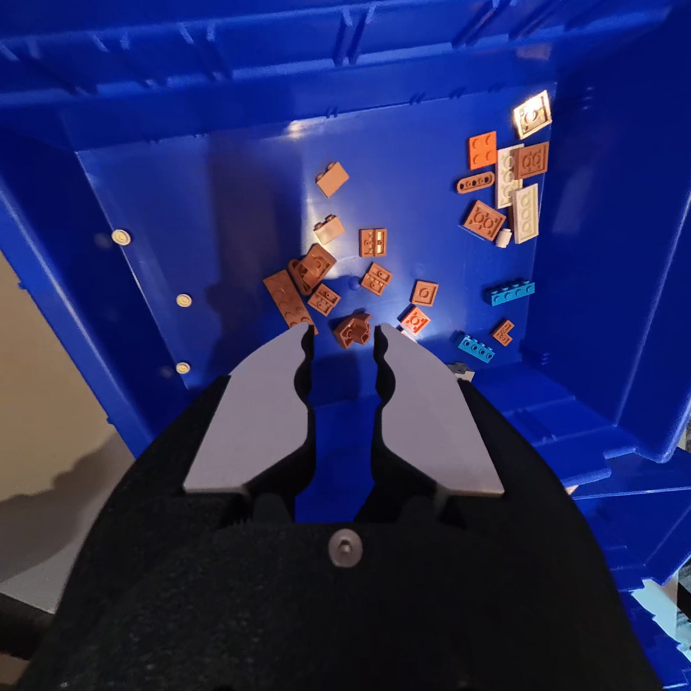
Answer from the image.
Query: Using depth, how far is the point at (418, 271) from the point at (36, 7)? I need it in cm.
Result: approx 18.1cm
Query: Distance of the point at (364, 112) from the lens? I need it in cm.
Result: 15.7cm from the camera.
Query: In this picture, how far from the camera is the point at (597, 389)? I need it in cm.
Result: The depth is 18.4cm.
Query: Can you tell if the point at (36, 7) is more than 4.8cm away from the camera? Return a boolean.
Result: True
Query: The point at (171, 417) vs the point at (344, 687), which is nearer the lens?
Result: The point at (344, 687) is in front.
